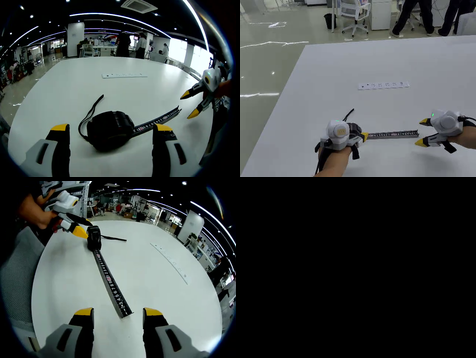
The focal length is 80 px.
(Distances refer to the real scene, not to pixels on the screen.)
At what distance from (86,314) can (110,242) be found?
1.019 feet

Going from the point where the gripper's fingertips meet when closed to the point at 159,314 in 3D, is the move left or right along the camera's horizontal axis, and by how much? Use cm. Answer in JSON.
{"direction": "right", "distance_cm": 4.6}

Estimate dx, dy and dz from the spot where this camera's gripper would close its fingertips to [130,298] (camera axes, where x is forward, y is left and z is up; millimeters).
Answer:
(59, -24, -4)

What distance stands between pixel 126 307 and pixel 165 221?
21.182 feet

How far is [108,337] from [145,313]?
10.5cm

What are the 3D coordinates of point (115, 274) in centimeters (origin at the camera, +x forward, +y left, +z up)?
(22.3, 1.2, -0.7)

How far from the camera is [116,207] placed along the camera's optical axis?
3.798 metres

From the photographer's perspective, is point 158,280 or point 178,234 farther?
point 178,234

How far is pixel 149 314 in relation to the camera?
3.21 inches

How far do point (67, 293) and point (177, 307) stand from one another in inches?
12.75

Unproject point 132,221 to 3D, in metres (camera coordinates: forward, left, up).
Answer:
(3.490, -0.688, 2.733)

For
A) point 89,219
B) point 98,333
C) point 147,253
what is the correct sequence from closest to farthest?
point 98,333 < point 147,253 < point 89,219

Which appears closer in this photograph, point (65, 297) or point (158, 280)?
point (65, 297)

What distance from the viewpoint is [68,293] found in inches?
6.35

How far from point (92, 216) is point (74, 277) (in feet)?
15.122

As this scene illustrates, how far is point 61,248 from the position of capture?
10.33 inches

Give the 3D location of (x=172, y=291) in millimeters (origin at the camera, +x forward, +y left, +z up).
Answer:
(216, -179, -66)

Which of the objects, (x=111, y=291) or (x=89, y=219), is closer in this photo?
(x=111, y=291)

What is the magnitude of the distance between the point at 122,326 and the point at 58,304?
161mm

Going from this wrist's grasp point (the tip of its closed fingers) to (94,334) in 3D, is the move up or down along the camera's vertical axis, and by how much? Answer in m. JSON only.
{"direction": "down", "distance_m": 0.067}

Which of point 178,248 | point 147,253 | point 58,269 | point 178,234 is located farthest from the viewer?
point 178,234

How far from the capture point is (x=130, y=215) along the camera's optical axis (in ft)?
12.231

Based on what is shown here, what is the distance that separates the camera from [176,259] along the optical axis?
36.4 cm

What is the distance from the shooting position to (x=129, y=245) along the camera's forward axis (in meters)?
0.339

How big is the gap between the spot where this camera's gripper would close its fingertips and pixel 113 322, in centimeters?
5.2

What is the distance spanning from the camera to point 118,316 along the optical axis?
152 millimetres

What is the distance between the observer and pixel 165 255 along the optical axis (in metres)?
0.355
